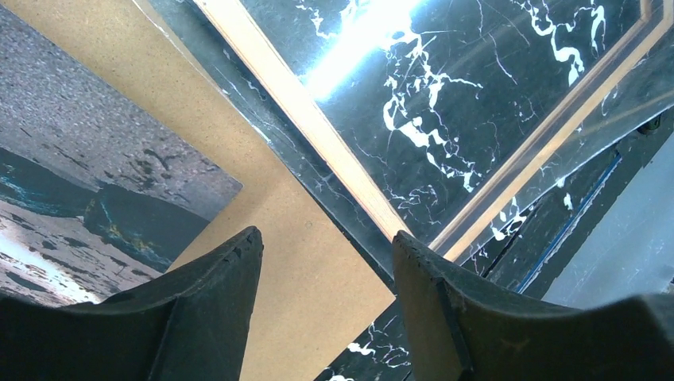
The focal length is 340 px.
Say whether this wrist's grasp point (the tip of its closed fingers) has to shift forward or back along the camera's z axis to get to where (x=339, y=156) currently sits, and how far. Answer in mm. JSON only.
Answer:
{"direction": "forward", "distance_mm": 51}

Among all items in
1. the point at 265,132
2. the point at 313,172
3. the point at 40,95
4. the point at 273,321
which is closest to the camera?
the point at 40,95

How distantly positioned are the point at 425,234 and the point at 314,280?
10.3 cm

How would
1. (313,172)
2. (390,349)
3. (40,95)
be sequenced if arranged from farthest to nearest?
(390,349)
(313,172)
(40,95)

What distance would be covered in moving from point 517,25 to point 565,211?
22.5 cm

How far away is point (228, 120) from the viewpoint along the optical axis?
18.1 centimetres

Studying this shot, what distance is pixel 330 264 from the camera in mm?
244

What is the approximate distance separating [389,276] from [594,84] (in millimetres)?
251

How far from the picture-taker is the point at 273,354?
0.814ft

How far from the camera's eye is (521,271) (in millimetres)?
377

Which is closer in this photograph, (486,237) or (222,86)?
(222,86)

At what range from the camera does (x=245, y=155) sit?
191mm

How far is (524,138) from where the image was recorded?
0.30 metres

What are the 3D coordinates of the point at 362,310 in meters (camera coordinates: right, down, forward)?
(0.025, 0.093, 0.274)

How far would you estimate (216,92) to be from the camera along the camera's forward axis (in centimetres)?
17.4

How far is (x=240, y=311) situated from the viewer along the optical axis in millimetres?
112

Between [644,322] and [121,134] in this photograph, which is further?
[121,134]

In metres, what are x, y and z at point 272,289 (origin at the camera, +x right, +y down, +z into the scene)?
(-0.039, 0.064, 0.229)

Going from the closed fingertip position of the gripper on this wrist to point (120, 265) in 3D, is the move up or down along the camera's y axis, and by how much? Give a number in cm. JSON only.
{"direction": "down", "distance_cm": 2.0}

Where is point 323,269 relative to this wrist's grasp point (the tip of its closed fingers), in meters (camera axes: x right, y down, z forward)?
(-0.003, 0.036, 0.093)

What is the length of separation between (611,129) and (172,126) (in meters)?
0.43

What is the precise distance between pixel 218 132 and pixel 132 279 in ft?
0.30

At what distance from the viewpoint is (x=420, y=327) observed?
10.0cm

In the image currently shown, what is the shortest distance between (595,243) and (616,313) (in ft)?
1.67

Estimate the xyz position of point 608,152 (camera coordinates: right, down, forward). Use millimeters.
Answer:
(309, -46, 378)

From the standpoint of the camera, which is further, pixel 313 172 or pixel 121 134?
pixel 313 172

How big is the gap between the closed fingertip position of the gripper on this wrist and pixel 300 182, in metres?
0.07
